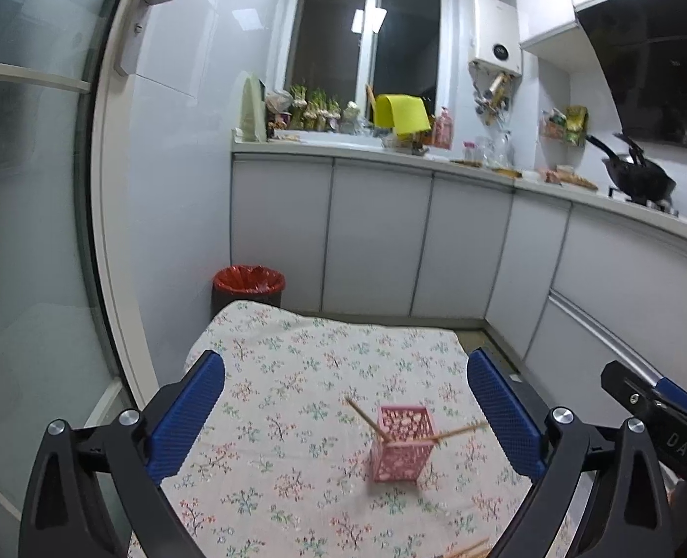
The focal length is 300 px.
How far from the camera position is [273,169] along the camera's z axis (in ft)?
3.559

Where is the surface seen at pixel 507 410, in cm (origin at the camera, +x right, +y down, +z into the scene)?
(5.1, 4.2, 7.9)

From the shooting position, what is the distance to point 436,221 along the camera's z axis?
119.5cm

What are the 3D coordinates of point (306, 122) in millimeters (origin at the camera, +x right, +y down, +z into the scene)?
(-209, -871, 1528)

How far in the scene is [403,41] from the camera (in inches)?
57.50

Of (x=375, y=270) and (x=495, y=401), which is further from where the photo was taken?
(x=375, y=270)

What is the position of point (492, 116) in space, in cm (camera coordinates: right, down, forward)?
(90.7, -98.6, 149.6)

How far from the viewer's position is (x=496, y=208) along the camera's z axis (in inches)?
46.54

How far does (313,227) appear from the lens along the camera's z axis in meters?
1.179

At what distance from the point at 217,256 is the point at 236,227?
0.573 feet

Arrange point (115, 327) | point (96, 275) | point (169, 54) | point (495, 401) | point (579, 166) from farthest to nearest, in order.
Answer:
point (579, 166) → point (169, 54) → point (115, 327) → point (96, 275) → point (495, 401)

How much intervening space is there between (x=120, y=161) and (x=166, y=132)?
14.63 inches

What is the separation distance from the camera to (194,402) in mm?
85

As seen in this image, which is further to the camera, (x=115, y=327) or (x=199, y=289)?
(x=199, y=289)

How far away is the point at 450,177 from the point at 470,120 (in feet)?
2.432

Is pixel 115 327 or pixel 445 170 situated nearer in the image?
pixel 115 327

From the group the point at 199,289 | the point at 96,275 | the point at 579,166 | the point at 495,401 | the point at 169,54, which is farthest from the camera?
the point at 579,166

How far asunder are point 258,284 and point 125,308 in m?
0.800

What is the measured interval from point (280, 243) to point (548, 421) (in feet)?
3.894

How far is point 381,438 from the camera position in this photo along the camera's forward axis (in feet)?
1.132

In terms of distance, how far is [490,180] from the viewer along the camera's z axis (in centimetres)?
113.7

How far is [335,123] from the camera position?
1.554 metres

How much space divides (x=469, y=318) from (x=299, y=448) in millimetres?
1187
